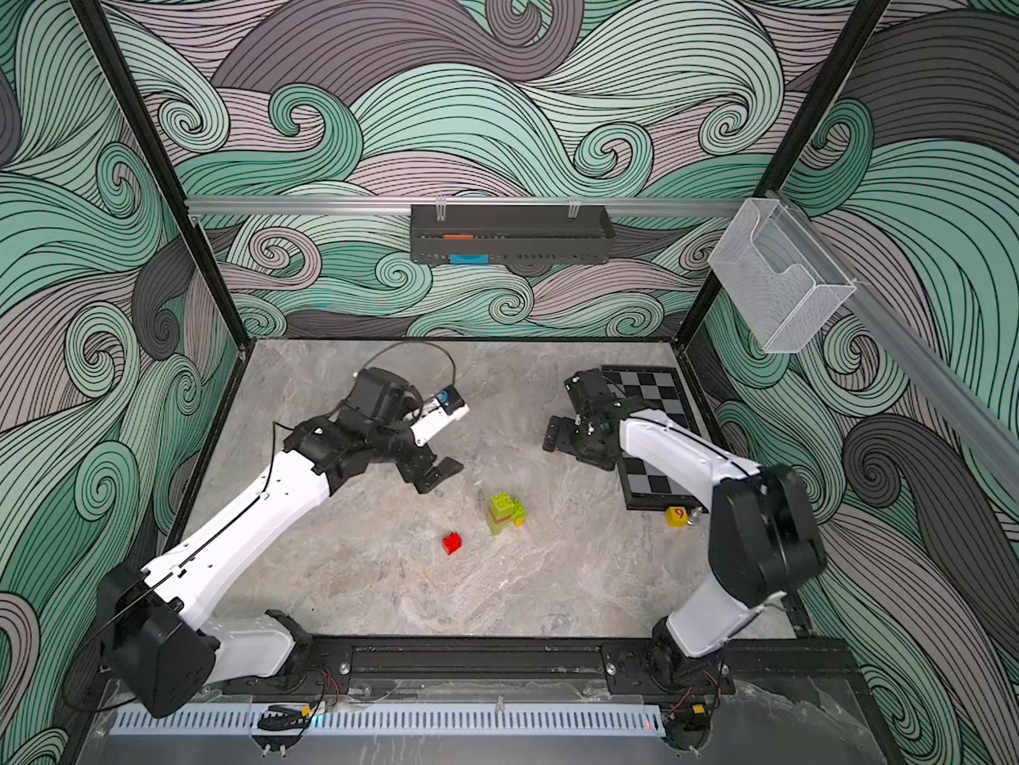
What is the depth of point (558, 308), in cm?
120.8
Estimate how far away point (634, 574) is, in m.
0.850
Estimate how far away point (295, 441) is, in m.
0.527
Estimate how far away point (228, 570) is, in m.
0.436
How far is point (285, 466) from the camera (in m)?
0.503
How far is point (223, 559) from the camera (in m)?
0.429
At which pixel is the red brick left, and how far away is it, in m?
(452, 543), 0.865 m
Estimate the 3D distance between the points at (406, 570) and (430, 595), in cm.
6.3
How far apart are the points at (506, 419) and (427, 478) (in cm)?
43.9
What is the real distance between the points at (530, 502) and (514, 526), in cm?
6.5
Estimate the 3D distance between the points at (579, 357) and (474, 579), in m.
0.632
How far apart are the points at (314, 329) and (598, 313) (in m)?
0.762
